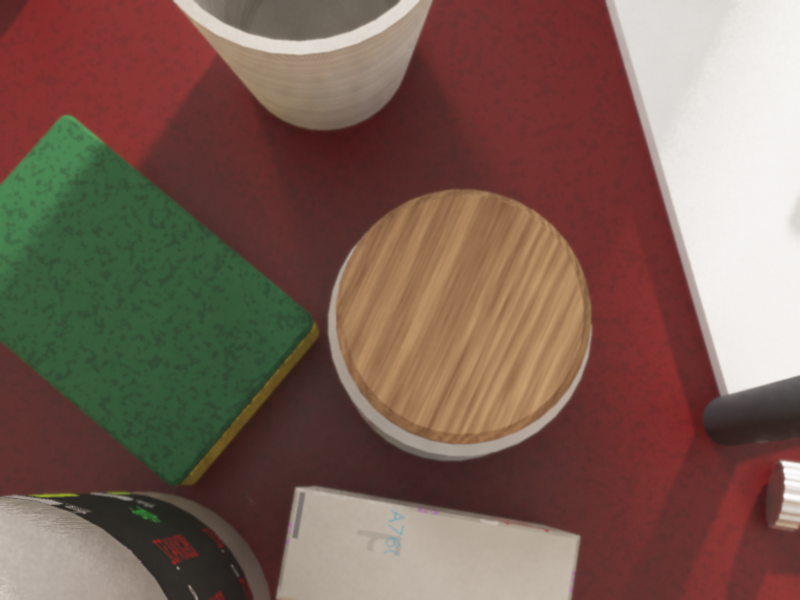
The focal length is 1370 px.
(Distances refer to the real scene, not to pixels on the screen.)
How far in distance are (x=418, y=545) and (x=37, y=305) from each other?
5.21 inches

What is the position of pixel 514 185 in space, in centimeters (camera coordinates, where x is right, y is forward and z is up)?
(3.4, 41.2, 3.4)

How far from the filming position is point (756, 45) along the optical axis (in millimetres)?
407

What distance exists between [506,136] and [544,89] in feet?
0.061

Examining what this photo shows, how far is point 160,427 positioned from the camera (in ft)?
1.219

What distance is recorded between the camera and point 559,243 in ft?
1.030

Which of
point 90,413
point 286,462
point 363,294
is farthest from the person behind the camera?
point 286,462

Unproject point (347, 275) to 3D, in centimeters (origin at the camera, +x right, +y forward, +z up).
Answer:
(-1.2, 31.4, 0.6)

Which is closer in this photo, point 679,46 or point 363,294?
point 363,294

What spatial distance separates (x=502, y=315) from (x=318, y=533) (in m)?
0.065

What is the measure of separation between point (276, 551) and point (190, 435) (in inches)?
1.94

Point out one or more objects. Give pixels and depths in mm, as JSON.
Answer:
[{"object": "jar", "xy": [460, 324], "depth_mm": 311}, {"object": "box", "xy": [418, 552], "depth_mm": 314}]

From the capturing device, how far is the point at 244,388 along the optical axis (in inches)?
14.68

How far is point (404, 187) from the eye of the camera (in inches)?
16.20

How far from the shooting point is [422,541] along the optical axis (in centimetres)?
31.5

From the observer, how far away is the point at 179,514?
342 millimetres

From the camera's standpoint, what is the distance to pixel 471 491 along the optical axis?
40.0 cm
